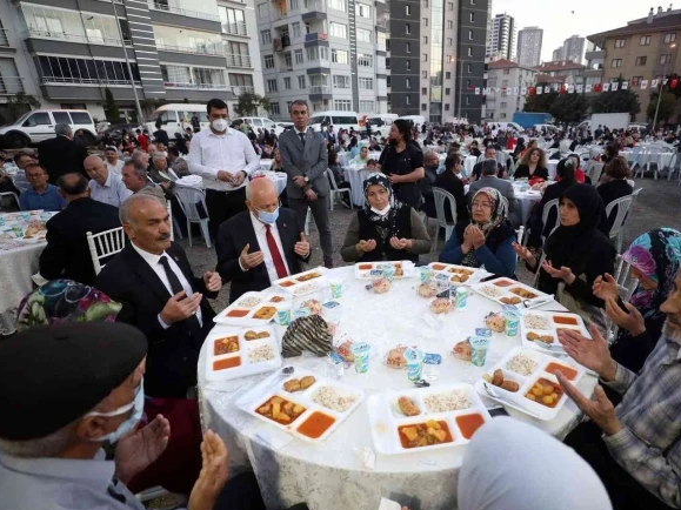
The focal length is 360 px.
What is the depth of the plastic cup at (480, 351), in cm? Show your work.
Opposite edges: (479, 336), (479, 366)
Actual size ≈ 17.1 cm
Apparent size = 366 − 336 = 30 px
Depth = focal length × actual size / apparent size = 360 × 17.1 / 30 = 205.2 cm
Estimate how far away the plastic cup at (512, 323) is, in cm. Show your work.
Opposite edges: (511, 306), (513, 336)
Actual size ≈ 19.5 cm
Apparent size = √((513 − 511)² + (336 − 306)²) = 30 px
Depth = focal length × actual size / apparent size = 360 × 19.5 / 30 = 234.0 cm
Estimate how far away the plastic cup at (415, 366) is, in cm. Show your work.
Opposite edges: (414, 347), (412, 381)
Actual size ≈ 18.3 cm
Apparent size = √((414 − 412)² + (381 − 347)²) = 34 px
Depth = focal length × actual size / apparent size = 360 × 18.3 / 34 = 193.8 cm
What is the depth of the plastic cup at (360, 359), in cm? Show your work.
Opposite edges: (361, 342), (361, 373)
Actual size ≈ 17.3 cm
Apparent size = 373 − 342 = 31 px
Depth = focal length × actual size / apparent size = 360 × 17.3 / 31 = 200.9 cm
